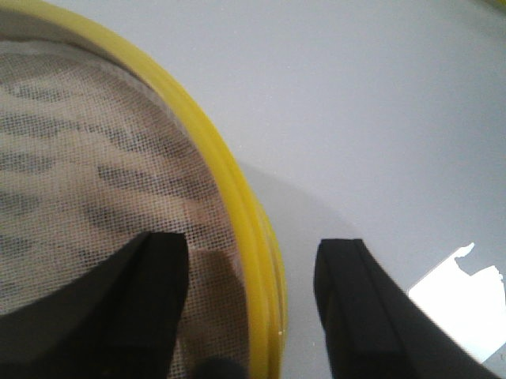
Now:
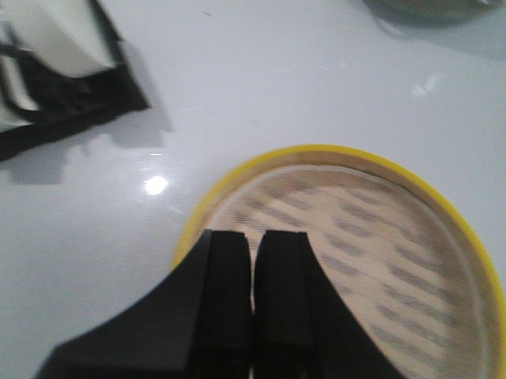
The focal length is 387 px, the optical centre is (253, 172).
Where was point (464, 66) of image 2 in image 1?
out of view
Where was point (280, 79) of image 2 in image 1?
out of view
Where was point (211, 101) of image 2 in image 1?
out of view
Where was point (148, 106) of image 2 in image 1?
out of view
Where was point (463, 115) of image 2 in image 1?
out of view
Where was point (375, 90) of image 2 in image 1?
out of view
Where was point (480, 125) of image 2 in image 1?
out of view
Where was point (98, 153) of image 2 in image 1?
out of view
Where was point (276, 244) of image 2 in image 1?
on the gripper
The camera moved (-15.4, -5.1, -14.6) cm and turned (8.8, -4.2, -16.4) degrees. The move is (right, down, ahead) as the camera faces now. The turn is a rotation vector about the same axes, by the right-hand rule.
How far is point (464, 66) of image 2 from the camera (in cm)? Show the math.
Match in image 1: out of view, so can't triangulate
Depth by eye ≈ 45.2 cm
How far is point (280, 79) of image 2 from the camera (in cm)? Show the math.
Match in image 1: out of view, so can't triangulate
Depth by eye ≈ 46.0 cm
